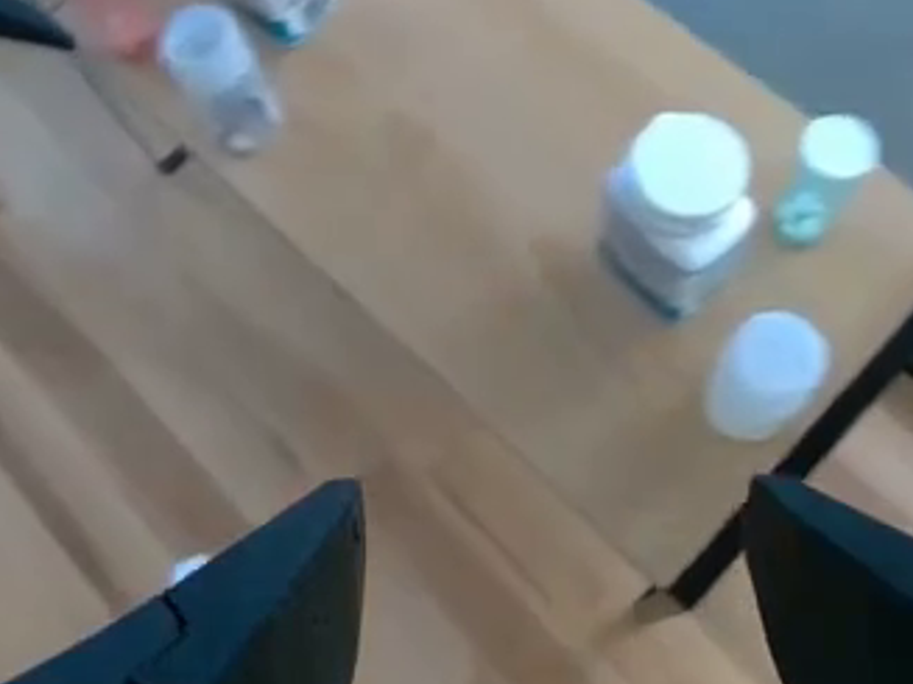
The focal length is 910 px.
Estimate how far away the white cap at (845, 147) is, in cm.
31.1
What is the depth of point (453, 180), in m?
0.40
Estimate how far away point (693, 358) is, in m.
0.37
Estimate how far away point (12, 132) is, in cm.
60.2
